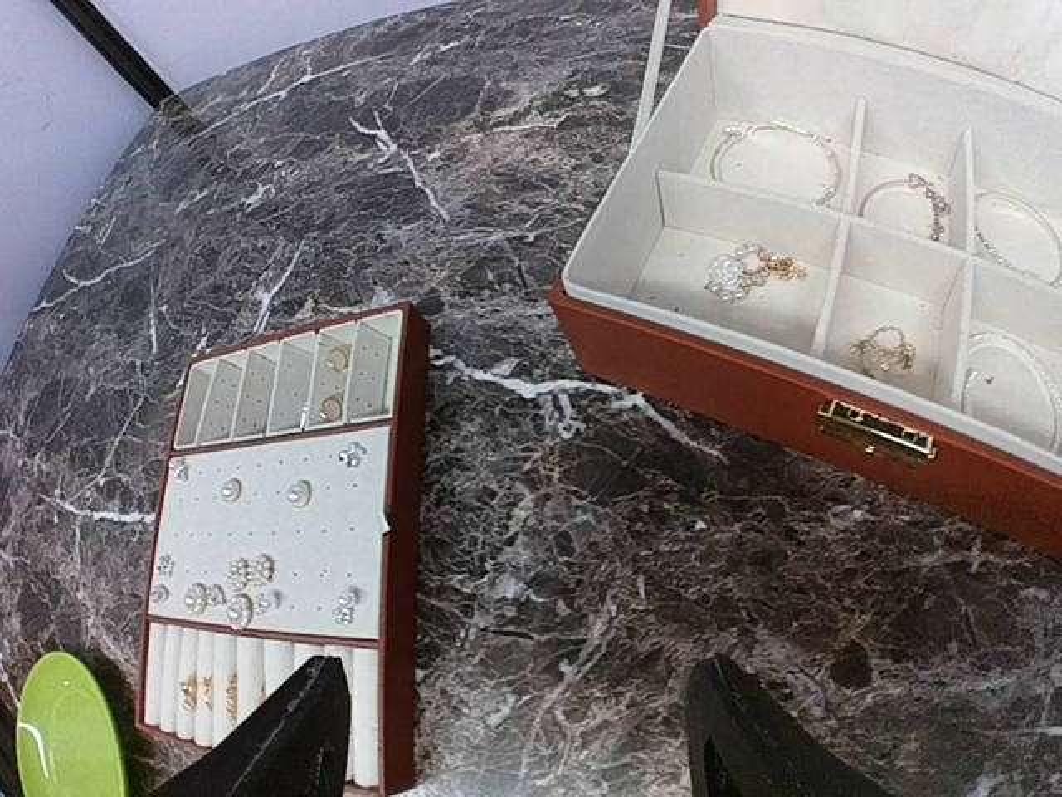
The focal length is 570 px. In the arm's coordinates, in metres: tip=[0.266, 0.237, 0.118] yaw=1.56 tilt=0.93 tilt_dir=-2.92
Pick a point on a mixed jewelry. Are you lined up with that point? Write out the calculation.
Mixed jewelry: at (742, 132)
Where the gripper would land if it went straight down: (609, 669)
Offset right in the picture ≈ 0.093 m
Offset up in the picture ≈ 0.241 m
Picture right, in the arm's axes = (cos(yaw), sin(yaw)) = (cos(1.56), sin(1.56)) = (0.011, 1.000)
Picture up, in the arm's axes = (-sin(yaw), cos(yaw)) = (-1.000, 0.011)
Move = offset right × picture right + offset up × picture up = 0.093 × (0.011, 1.000) + 0.241 × (-1.000, 0.011) = (-0.240, 0.096) m
Goal = tip + move = (0.266, 0.237) + (-0.240, 0.096) = (0.026, 0.333) m
Distance to move = √((-0.240)² + 0.096²) = 0.258 m
Lined up (within 0.02 m)? 0.258 ≥ 0.02, so no
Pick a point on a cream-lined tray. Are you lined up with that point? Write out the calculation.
Cream-lined tray: at (286, 552)
Where the gripper would land if it went straight down: (609, 669)
Offset right in the picture ≈ -0.132 m
Offset up in the picture ≈ 0.047 m
Picture right, in the arm's axes = (cos(yaw), sin(yaw)) = (cos(1.56), sin(1.56)) = (0.011, 1.000)
Picture up, in the arm's axes = (-sin(yaw), cos(yaw)) = (-1.000, 0.011)
Move = offset right × picture right + offset up × picture up = -0.132 × (0.011, 1.000) + 0.047 × (-1.000, 0.011) = (-0.048, -0.131) m
Goal = tip + move = (0.266, 0.237) + (-0.048, -0.131) = (0.218, 0.106) m
Distance to move = √((-0.048)² + (-0.131)²) = 0.140 m
Lined up (within 0.02 m)? 0.140 ≥ 0.02, so no
